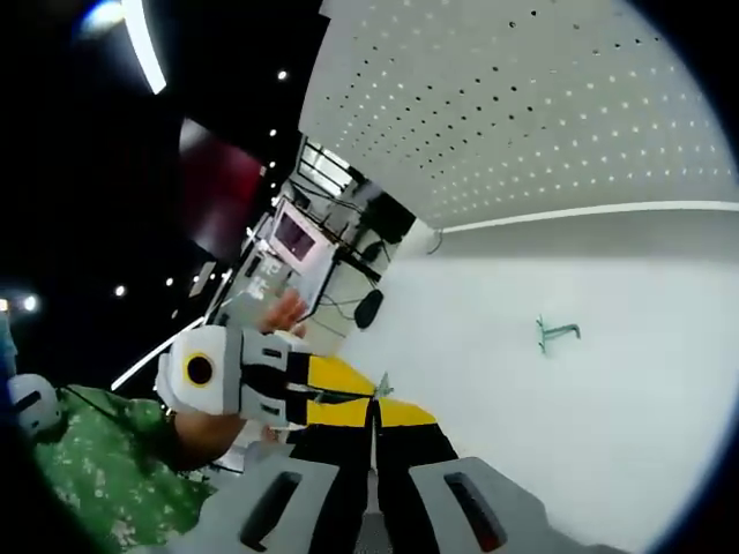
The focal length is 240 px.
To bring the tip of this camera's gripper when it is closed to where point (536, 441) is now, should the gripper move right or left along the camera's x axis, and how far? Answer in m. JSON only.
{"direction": "right", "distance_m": 0.133}

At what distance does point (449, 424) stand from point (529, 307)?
0.162 m

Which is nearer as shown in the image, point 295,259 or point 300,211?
point 300,211

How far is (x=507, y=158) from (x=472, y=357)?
247mm

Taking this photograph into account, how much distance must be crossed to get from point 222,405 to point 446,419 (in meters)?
0.237

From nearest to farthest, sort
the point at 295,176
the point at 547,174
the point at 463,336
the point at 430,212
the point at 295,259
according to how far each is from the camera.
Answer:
the point at 547,174 → the point at 463,336 → the point at 430,212 → the point at 295,259 → the point at 295,176

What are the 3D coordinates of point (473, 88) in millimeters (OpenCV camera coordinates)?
(101, -198, 169)

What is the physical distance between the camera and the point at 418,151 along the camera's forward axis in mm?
312

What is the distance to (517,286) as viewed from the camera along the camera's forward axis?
0.268 m

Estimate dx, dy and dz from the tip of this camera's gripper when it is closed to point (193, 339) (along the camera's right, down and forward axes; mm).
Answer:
(-150, -13, 20)

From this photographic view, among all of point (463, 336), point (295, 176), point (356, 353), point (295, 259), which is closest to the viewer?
point (463, 336)

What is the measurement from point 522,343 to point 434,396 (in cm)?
12.9

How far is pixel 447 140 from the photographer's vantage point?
26.3 cm

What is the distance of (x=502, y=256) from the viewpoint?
0.317 metres

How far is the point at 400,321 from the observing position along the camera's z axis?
0.457 metres

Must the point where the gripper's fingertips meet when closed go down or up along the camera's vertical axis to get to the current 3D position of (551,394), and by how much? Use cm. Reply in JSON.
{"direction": "down", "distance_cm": 4.4}

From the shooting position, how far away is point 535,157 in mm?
202

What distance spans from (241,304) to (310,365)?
18.864 ft

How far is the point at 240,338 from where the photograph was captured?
0.187 m

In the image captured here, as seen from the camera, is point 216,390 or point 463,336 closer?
point 216,390

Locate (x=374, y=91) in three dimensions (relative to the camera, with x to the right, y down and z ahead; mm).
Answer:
(2, -244, 236)

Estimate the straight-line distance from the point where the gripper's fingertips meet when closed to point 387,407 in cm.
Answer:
3.4

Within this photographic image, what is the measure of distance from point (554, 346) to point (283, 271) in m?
5.483

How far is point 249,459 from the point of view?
0.252 m

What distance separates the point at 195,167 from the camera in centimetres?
55.3

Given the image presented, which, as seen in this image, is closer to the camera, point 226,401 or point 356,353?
point 226,401

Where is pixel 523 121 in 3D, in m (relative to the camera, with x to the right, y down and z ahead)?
(0.153, -0.167, 0.171)
